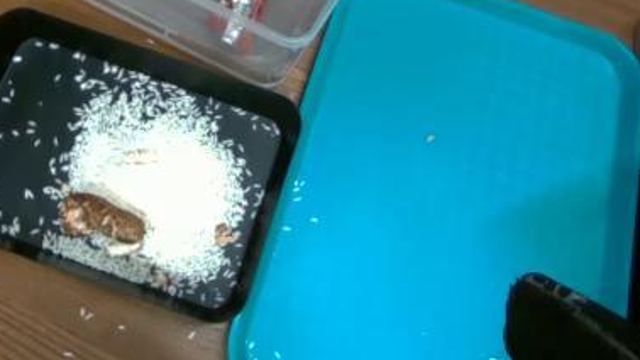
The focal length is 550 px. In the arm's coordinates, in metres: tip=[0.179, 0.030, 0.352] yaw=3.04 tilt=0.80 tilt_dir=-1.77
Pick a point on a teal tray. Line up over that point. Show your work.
Teal tray: pixel (461, 185)
Going straight down, the gripper lands at: (194, 294)
Gap right in the picture ≈ 0.228 m
Gap up in the picture ≈ 0.094 m
Picture right, in the arm's axes = (cos(yaw), sin(yaw)) = (cos(3.04), sin(3.04)) = (-0.995, 0.101)
Picture up, in the arm's axes = (-sin(yaw), cos(yaw)) = (-0.101, -0.995)
Move = gap right × picture right + gap up × picture up = 0.228 × (-0.995, 0.101) + 0.094 × (-0.101, -0.995) = (-0.236, -0.071) m
New position = tip + move = (0.179, 0.030) + (-0.236, -0.071) = (-0.057, -0.041) m
Distance to move = √((-0.236)² + (-0.071)²) = 0.246 m
Lined up to begin with (within 0.02 m)? 0.246 ≥ 0.02, so no
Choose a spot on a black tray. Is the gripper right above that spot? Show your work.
Black tray: pixel (33, 46)
Going straight down, the gripper lands at: (194, 294)
Gap right in the picture ≈ -0.150 m
Gap up in the picture ≈ 0.204 m
Picture right, in the arm's axes = (cos(yaw), sin(yaw)) = (cos(3.04), sin(3.04)) = (-0.995, 0.101)
Picture up, in the arm's axes = (-sin(yaw), cos(yaw)) = (-0.101, -0.995)
Move = gap right × picture right + gap up × picture up = -0.150 × (-0.995, 0.101) + 0.204 × (-0.101, -0.995) = (0.129, -0.218) m
New position = tip + move = (0.179, 0.030) + (0.129, -0.218) = (0.308, -0.188) m
Distance to move = √(0.129² + (-0.218)²) = 0.253 m
Lined up (within 0.02 m)? 0.253 ≥ 0.02, so no
